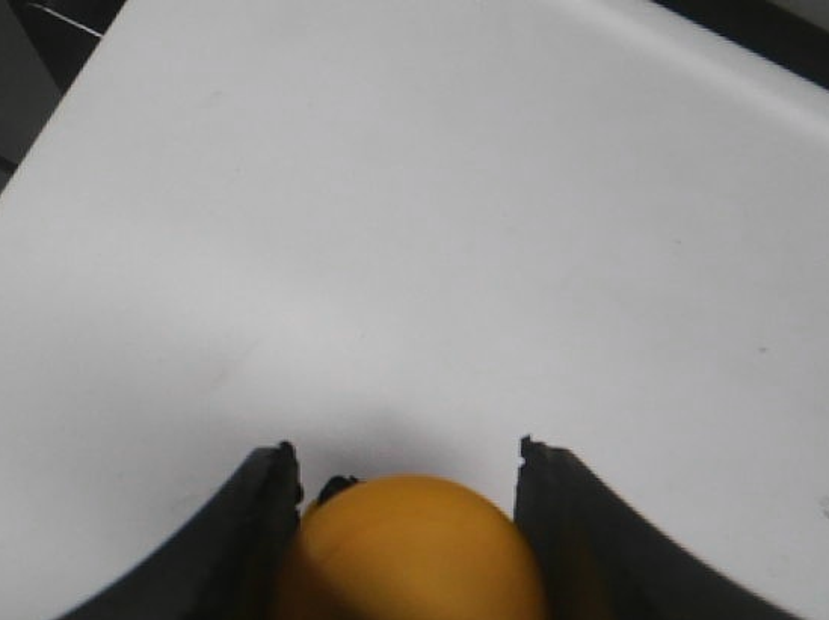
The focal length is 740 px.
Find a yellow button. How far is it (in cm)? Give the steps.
Location: (411, 596)
Opposite edges: (277, 599), (542, 599)
Span in pixels = 542 - 277 = 265 px
Actual span ≈ 3.8 cm
Depth = focal length · actual span / span in pixels = 740 · 3.8 / 265 = 10.6 cm
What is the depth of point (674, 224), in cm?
21.3
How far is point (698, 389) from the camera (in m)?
0.20
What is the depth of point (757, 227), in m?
0.22
